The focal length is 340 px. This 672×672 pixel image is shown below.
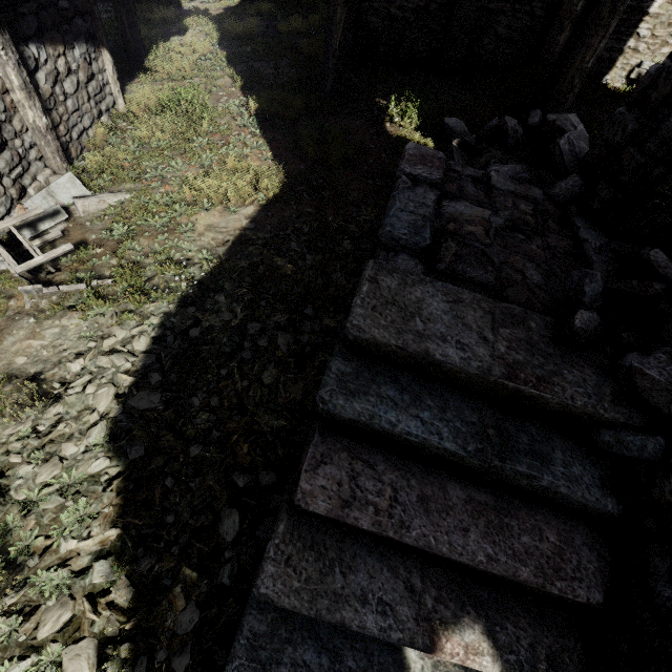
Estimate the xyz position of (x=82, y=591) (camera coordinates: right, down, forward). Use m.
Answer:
(-1.87, 1.89, 2.48)

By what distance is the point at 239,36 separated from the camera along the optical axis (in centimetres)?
885

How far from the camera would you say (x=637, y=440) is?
95.2 inches

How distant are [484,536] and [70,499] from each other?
3.27 m

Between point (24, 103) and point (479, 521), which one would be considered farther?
point (24, 103)

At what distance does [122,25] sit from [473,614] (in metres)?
11.3

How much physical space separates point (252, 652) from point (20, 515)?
2.11 m

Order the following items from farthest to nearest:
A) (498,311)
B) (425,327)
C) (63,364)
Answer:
(63,364)
(498,311)
(425,327)

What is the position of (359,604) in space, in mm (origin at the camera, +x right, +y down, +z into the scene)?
(159, 1809, 2266)

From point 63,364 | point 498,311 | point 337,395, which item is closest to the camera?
point 337,395

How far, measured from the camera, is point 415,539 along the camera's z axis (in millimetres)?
2293

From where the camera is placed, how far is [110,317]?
3.82 meters

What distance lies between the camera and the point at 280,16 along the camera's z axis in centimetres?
981

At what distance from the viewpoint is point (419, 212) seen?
3441 mm

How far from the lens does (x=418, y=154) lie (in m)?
4.35

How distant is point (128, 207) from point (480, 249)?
4.81m

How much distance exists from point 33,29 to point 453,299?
6315 millimetres

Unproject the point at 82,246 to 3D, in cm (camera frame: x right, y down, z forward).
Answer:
(-331, -117, 439)

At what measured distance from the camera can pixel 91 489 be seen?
2854mm

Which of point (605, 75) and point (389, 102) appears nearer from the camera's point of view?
point (389, 102)

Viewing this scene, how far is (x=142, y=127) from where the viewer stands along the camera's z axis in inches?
236

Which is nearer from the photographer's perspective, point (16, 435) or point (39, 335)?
point (16, 435)

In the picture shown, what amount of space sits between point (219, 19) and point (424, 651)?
1399cm
